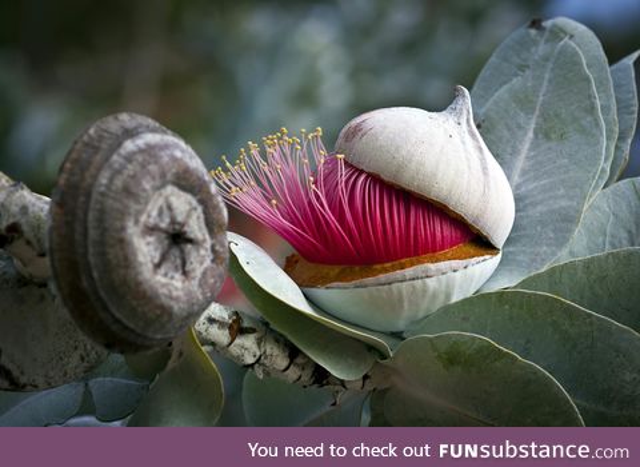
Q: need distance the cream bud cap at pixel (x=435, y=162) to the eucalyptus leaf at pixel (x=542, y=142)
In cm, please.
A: 6.1
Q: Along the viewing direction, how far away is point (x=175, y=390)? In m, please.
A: 0.388
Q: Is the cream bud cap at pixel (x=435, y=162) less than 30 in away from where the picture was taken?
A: Yes.
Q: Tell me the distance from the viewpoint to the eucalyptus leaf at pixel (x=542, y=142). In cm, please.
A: 43.7
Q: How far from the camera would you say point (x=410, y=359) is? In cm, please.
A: 38.7
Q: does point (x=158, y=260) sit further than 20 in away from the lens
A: No.
